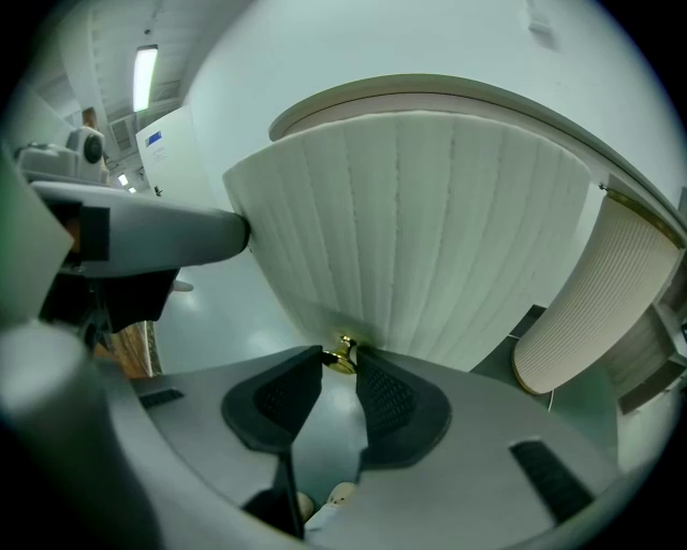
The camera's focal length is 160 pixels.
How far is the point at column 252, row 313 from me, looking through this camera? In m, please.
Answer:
Approximately 0.890 m
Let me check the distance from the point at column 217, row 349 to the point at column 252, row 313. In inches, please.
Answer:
Approximately 11.4 in
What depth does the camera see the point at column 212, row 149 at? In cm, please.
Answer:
Approximately 125.7 cm
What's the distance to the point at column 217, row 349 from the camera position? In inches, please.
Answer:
Approximately 27.1 in
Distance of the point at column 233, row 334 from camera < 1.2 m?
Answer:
Yes
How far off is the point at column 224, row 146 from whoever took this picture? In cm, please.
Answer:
Approximately 111.6 cm
